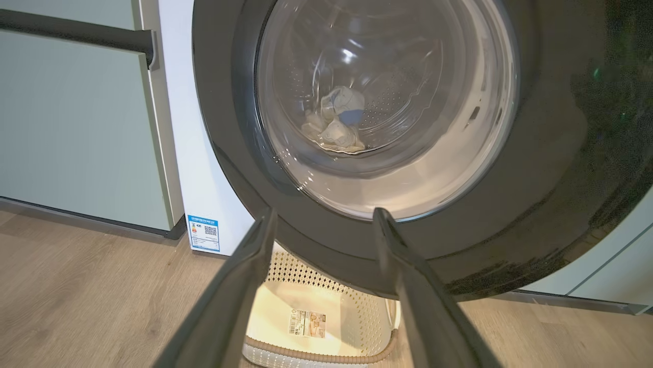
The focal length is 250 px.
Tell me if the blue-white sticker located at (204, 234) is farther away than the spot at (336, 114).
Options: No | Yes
Yes
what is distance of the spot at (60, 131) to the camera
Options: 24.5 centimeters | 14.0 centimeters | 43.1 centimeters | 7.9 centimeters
43.1 centimeters
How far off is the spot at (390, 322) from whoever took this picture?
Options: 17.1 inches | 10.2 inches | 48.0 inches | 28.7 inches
17.1 inches
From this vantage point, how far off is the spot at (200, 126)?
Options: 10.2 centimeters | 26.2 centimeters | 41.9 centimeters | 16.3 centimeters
41.9 centimeters
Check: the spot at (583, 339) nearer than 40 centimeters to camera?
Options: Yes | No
No
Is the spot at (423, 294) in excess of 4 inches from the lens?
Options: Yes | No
No
